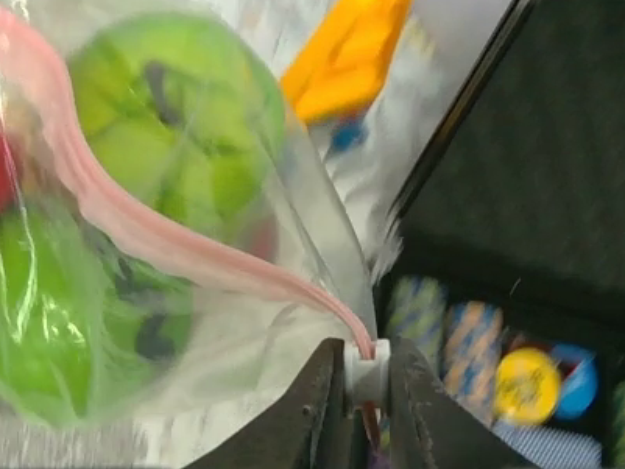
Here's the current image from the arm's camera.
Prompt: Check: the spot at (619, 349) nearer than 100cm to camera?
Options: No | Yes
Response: Yes

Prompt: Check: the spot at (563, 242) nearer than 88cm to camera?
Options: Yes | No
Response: Yes

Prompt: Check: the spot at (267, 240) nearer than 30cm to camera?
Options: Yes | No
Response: Yes

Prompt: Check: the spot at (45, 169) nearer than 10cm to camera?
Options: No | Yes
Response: No

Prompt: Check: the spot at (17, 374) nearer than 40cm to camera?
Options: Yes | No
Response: Yes

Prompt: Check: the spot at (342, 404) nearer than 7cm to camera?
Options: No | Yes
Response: No

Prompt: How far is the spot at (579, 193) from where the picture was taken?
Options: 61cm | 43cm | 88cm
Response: 43cm

